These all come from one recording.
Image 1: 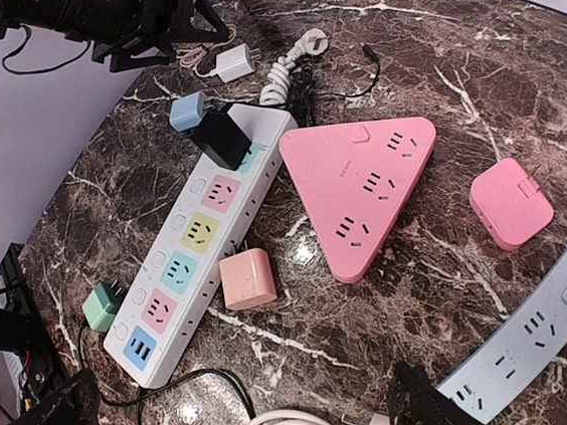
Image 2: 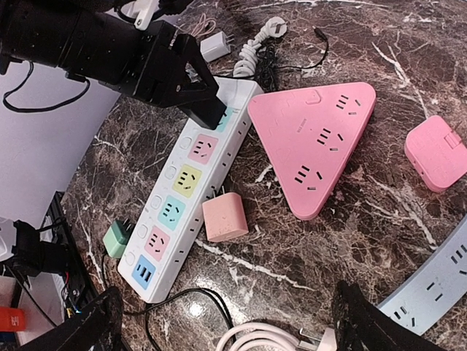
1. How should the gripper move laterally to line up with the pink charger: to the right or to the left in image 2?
right
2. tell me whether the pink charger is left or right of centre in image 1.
right
